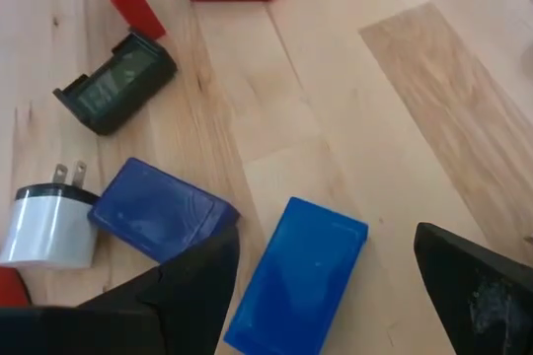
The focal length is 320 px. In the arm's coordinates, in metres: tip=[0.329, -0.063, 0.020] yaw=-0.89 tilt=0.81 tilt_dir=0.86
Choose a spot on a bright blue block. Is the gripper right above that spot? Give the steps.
Bright blue block: pixel (298, 276)
Where the gripper would land: (335, 246)
Offset right in the picture ~ -0.014 m
Offset up in the picture ~ -0.011 m
Picture right, in the arm's axes = (cos(yaw), sin(yaw)) = (cos(-0.89), sin(-0.89)) = (0.629, -0.777)
Picture up, in the arm's axes = (-sin(yaw), cos(yaw)) = (0.777, 0.629)
Move = offset right * picture right + offset up * picture up = -0.014 * (0.629, -0.777) + (-0.011) * (0.777, 0.629) = (-0.017, 0.004) m
Target = tip + move = (0.329, -0.063) + (-0.017, 0.004) = (0.312, -0.059) m
Distance to move = sqrt((-0.017)**2 + 0.004**2) = 0.017 m
Lined up (within 0.02 m)? 0.017 < 0.02, so yes
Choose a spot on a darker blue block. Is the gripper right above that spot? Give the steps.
Darker blue block: pixel (160, 210)
Where the gripper would land: (335, 246)
Offset right in the picture ~ -0.076 m
Offset up in the picture ~ 0.019 m
Picture right, in the arm's axes = (cos(yaw), sin(yaw)) = (cos(-0.89), sin(-0.89)) = (0.629, -0.777)
Picture up, in the arm's axes = (-sin(yaw), cos(yaw)) = (0.777, 0.629)
Move = offset right * picture right + offset up * picture up = -0.076 * (0.629, -0.777) + 0.019 * (0.777, 0.629) = (-0.033, 0.071) m
Target = tip + move = (0.329, -0.063) + (-0.033, 0.071) = (0.296, 0.008) m
Distance to move = sqrt((-0.033)**2 + 0.071**2) = 0.078 m
Lined up (within 0.02 m)? 0.078 >= 0.02, so no
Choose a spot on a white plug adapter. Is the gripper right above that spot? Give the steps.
White plug adapter: pixel (45, 225)
Where the gripper would land: (335, 246)
Offset right in the picture ~ -0.121 m
Offset up in the picture ~ 0.010 m
Picture right, in the arm's axes = (cos(yaw), sin(yaw)) = (cos(-0.89), sin(-0.89)) = (0.629, -0.777)
Picture up, in the arm's axes = (-sin(yaw), cos(yaw)) = (0.777, 0.629)
Move = offset right * picture right + offset up * picture up = -0.121 * (0.629, -0.777) + 0.010 * (0.777, 0.629) = (-0.068, 0.100) m
Target = tip + move = (0.329, -0.063) + (-0.068, 0.100) = (0.261, 0.037) m
Distance to move = sqrt((-0.068)**2 + 0.100**2) = 0.121 m
Lined up (within 0.02 m)? 0.121 >= 0.02, so no
